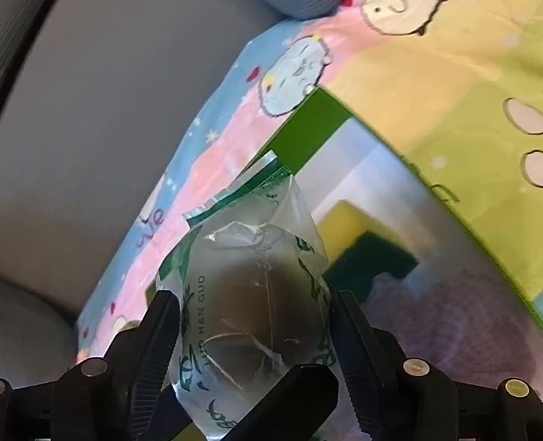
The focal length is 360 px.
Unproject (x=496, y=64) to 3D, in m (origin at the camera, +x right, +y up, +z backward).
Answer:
(0.166, 0.111, -0.206)

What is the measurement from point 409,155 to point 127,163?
1.543 ft

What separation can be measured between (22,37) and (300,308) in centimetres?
58.1

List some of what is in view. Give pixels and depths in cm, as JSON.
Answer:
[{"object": "packet", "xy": [252, 303], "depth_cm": 10.9}]

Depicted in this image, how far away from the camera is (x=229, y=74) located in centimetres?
47.8

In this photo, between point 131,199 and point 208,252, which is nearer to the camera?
point 208,252

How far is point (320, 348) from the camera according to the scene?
11.5cm

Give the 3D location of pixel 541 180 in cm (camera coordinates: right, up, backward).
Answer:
(15.2, 2.0, -15.9)

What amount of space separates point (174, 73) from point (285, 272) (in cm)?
47.7

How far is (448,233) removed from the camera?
186 mm

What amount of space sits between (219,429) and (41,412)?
2.79 inches

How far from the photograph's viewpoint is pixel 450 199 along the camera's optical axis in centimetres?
19.7

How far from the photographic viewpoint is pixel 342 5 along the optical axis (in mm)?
358

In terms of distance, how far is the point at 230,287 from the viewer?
111 mm

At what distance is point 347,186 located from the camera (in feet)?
0.821

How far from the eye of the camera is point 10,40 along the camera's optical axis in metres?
0.389

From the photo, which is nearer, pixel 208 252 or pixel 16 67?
pixel 208 252

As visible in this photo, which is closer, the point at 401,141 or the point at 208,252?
the point at 208,252
